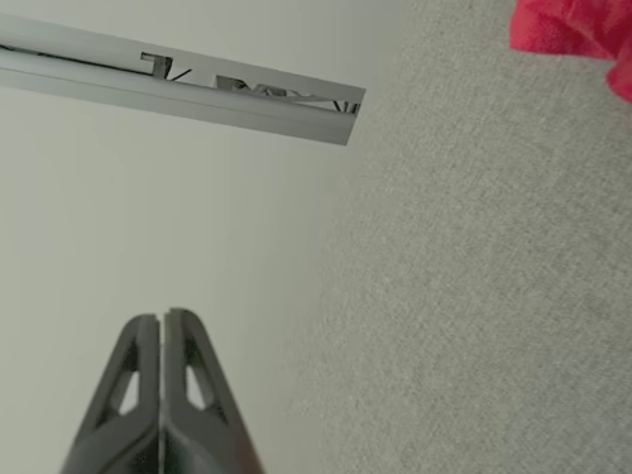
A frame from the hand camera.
Prompt: Pixel 29,311 is how far from the camera? (in millimetres) Digits only.
Response: 769

Prompt: From the camera, how far is pixel 622,220? (in millimetres) Digits only.
Response: 205

Prompt: Any idea how far pixel 622,220 is from pixel 29,311? (in millimetres) Digits only.
Response: 736

Prompt: Guess how far pixel 293,164 is from the lens. (in millimetres) Digits only.
Response: 775

